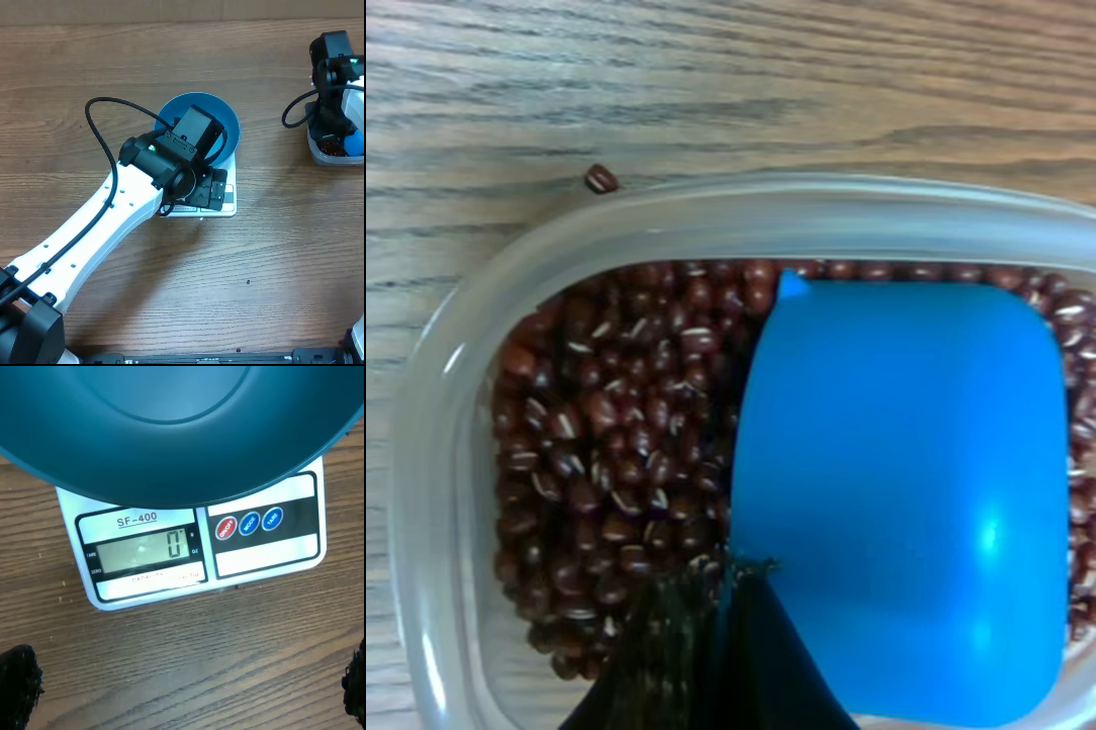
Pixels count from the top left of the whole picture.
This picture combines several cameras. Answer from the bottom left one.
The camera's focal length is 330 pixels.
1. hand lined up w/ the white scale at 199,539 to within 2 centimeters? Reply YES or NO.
YES
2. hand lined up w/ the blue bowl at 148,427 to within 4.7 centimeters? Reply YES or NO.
NO
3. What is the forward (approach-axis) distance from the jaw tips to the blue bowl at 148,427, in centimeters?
roughly 11.2 centimeters
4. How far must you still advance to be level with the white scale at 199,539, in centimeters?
roughly 10.8 centimeters
